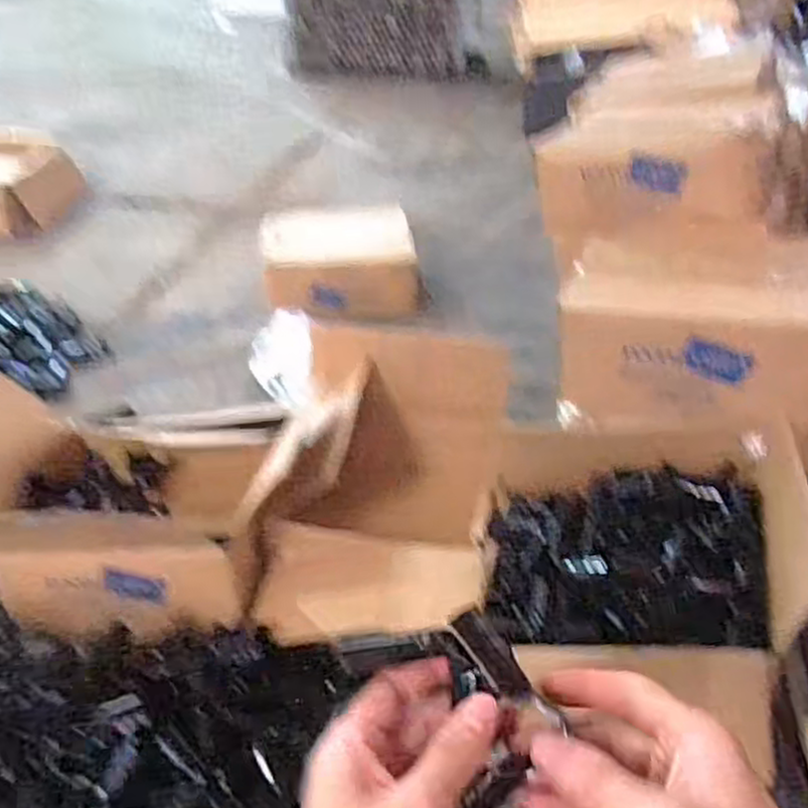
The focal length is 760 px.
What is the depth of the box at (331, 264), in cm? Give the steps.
Edge pixels: (261, 263), (419, 263)
True size: about 35.8 cm
Apparent size = 419 - 261 = 158 px
Distance = focal length * true size / apparent size = 760 * 35.8 / 158 = 172.2 cm
